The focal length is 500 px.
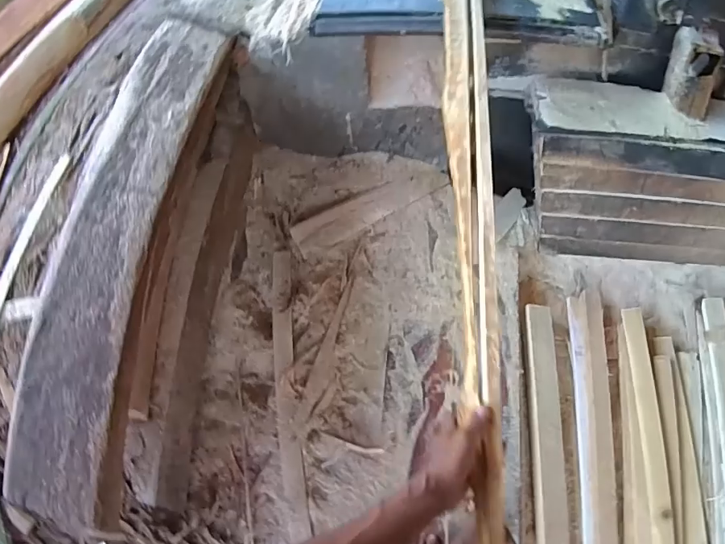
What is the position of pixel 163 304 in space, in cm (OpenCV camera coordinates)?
(-57.7, 8.6, 133.7)

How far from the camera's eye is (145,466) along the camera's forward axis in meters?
1.18

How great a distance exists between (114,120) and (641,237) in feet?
5.58

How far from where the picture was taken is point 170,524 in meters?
1.20

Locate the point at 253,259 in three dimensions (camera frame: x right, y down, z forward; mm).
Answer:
(-376, -42, 1678)

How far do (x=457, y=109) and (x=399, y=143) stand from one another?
2.697 feet

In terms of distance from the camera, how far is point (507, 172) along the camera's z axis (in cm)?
175.2

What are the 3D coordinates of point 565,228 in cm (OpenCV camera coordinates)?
(66.6, -14.7, 153.5)

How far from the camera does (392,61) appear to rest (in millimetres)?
1455

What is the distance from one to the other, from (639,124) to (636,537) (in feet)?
4.17

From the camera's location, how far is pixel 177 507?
1.25m

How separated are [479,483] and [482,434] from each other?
0.206 ft

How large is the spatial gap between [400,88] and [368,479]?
117.2cm

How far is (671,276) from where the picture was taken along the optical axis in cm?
161.9

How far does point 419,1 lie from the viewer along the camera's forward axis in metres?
1.17

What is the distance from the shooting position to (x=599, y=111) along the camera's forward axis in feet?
3.91

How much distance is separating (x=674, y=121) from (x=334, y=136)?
112.0 centimetres

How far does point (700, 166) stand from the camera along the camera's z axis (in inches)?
44.41
